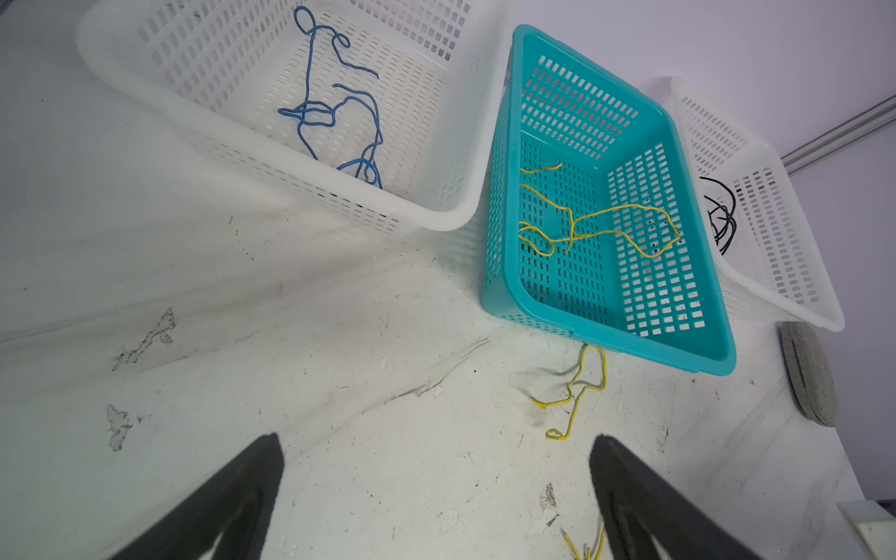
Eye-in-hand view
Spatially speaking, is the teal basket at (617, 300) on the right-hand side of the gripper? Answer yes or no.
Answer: Yes.
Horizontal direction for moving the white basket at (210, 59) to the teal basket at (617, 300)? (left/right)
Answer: right
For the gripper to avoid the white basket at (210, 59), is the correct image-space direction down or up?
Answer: down
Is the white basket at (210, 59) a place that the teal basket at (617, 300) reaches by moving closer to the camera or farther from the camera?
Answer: closer
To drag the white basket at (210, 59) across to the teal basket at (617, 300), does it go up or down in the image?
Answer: down
